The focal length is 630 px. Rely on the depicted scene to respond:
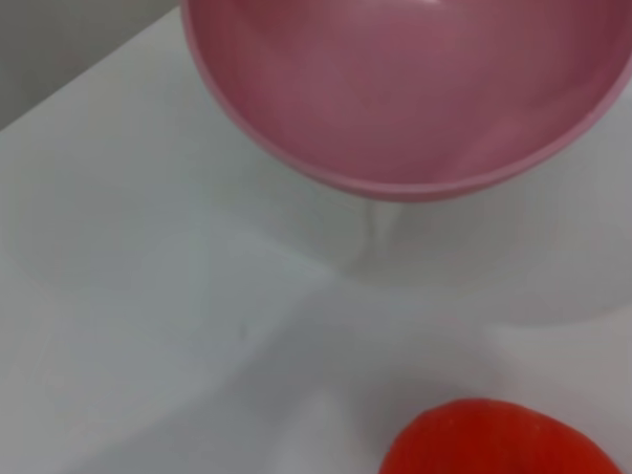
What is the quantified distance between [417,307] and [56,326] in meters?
0.204

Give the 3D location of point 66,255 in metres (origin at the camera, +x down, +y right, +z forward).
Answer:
(0.011, -0.156, 0.404)

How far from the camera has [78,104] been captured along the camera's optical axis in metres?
0.548

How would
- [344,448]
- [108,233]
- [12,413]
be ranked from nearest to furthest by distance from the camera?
[344,448] → [12,413] → [108,233]

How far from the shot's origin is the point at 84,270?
1.274ft

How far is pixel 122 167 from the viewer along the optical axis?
0.458 metres

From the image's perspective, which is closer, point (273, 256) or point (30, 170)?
point (273, 256)

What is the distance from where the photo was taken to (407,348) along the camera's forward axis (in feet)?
0.922

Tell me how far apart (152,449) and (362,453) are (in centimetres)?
9.6

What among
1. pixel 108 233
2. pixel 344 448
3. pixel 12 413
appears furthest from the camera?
pixel 108 233

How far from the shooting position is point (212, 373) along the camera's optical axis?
11.96 inches

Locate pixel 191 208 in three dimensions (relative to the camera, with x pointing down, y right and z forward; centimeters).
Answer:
(-1.8, -7.8, 40.1)

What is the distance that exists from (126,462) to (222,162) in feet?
0.681

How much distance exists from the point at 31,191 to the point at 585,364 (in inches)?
15.41

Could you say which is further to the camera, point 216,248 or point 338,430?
point 216,248

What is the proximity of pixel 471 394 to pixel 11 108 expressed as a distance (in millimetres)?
773

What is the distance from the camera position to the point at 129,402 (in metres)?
0.307

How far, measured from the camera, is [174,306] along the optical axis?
344 mm

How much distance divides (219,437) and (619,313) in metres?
0.177

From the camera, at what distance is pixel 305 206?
370 mm

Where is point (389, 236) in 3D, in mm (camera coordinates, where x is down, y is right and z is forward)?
(0, 39, 333)

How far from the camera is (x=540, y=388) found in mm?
250

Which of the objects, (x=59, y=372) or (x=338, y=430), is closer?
(x=338, y=430)
